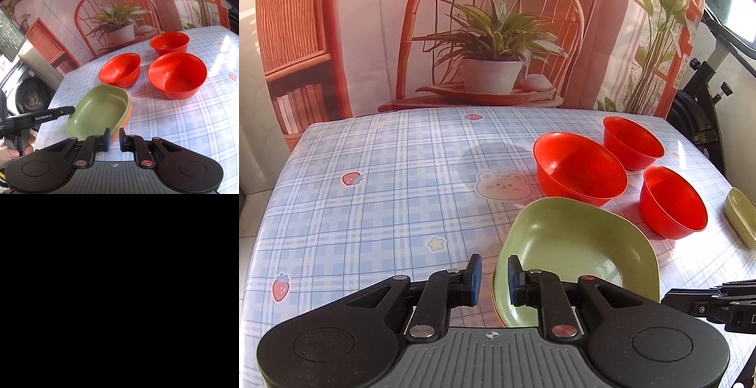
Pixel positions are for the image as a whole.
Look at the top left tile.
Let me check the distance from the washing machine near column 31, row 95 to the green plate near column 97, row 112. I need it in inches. around 52.5 inches
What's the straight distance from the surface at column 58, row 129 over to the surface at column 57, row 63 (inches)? around 20.1 inches
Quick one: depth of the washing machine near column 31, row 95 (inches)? around 43.4 inches
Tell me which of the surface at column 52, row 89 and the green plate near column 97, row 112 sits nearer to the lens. the green plate near column 97, row 112
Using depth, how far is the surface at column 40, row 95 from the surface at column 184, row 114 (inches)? around 57.9 inches
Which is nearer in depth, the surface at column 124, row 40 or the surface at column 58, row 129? the surface at column 58, row 129
